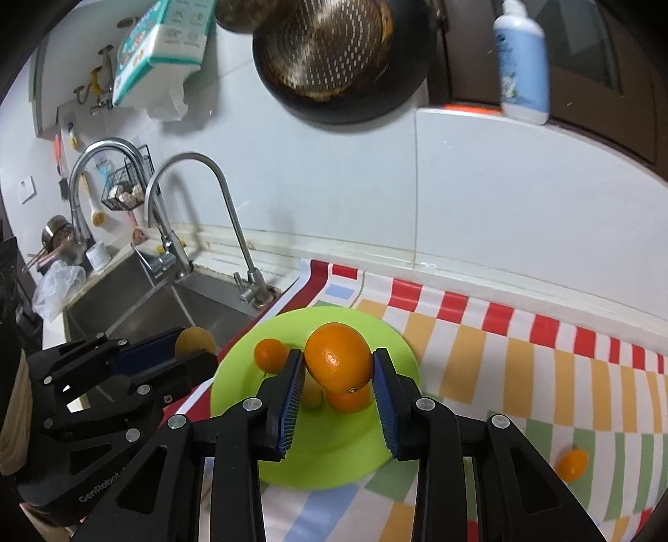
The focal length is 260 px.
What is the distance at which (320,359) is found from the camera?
0.352 feet

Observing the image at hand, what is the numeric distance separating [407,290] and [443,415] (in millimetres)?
285

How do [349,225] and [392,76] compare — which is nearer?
[392,76]

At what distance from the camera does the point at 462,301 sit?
311 millimetres

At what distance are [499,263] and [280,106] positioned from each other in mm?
356

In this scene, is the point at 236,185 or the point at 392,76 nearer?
the point at 392,76

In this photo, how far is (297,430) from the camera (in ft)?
0.72

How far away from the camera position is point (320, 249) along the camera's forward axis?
0.41 metres

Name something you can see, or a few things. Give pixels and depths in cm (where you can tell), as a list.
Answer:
- striped cloth [522, 375]: 22.6 cm
- brown fruit [195, 340]: 13.7 cm
- small orange fruit [573, 463]
- large orange [339, 357]: 10.4 cm
- yellow fruit [311, 397]: 22.9 cm

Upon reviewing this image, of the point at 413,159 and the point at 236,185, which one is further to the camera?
the point at 236,185

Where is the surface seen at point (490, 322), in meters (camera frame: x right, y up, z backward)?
(0.199, -0.046, -0.291)

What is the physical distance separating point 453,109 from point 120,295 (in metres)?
0.80

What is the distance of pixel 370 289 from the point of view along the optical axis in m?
0.37

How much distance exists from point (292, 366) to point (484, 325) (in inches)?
11.11

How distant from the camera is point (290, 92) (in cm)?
22.8

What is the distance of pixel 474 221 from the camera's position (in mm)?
266

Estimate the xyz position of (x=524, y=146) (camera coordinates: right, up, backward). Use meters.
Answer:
(0.192, 0.145, -0.183)

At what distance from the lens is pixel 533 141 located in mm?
173
